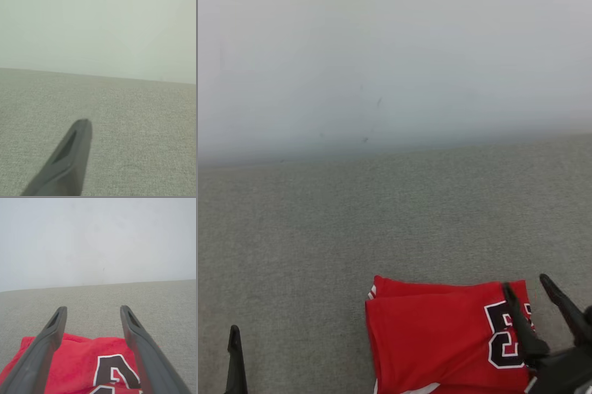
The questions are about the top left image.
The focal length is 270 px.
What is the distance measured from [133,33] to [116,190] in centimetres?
45.0

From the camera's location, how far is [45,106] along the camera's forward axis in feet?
1.18

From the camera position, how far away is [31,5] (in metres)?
0.61

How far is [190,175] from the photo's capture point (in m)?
0.24

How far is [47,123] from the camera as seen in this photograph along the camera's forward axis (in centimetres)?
32.4

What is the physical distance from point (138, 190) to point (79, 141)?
158mm

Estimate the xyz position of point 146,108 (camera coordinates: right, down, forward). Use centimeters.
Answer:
(6.7, 1.5, 35.6)

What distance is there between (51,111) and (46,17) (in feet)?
1.10

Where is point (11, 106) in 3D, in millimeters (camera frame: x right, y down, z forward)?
(-111, 12, 362)

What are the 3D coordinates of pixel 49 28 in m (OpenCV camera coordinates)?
(-0.105, -0.156, 0.623)

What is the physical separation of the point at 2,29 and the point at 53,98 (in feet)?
1.09

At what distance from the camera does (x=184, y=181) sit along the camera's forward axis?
0.781ft

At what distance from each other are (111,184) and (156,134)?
9.3 centimetres

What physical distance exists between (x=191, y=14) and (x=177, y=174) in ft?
1.46

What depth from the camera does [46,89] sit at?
410 mm

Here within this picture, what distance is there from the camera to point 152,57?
2.071 feet

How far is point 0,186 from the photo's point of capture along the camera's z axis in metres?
0.24

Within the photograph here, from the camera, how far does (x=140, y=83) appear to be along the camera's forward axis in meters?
0.45
